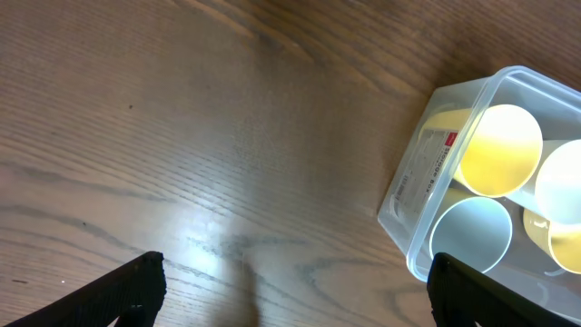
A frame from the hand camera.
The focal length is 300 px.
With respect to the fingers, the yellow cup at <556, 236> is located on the right.
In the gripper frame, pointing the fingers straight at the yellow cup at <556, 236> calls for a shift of 28.1 centimeters right and 13.3 centimeters down.
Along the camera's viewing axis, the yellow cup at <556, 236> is 31.1 centimeters out.
